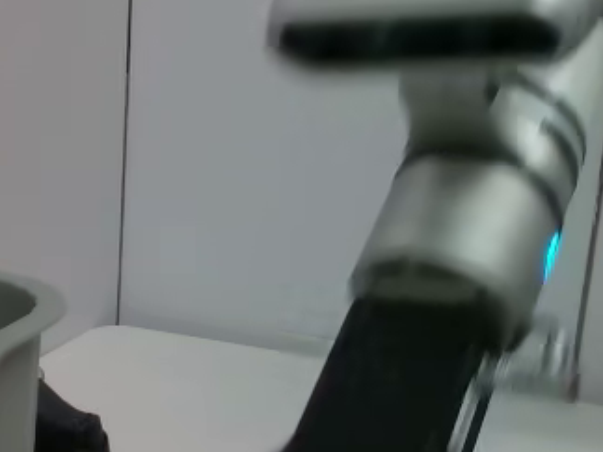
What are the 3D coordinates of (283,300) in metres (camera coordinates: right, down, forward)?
(-0.014, 0.060, 0.911)

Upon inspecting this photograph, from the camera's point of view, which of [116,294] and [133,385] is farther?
[116,294]

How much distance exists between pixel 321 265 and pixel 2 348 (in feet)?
1.90

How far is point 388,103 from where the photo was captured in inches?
33.78

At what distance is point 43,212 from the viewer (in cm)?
83.0

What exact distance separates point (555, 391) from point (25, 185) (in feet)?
1.39

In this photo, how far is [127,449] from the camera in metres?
0.71

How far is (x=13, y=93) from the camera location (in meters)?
0.78

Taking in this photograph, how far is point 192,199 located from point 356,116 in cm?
15.0

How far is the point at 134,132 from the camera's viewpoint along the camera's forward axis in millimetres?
911

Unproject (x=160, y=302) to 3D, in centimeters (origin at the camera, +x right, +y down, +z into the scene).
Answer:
(-11.4, 6.3, 93.6)

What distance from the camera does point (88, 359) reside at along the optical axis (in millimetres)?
861

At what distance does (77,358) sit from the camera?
2.832ft

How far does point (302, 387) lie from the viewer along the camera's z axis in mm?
835

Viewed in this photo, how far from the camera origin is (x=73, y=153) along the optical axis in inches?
33.66

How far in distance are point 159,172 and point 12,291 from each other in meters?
0.53

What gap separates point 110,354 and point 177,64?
0.753 ft

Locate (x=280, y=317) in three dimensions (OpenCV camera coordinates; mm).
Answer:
(-17, 74, 915)

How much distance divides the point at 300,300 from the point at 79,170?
19.7 centimetres
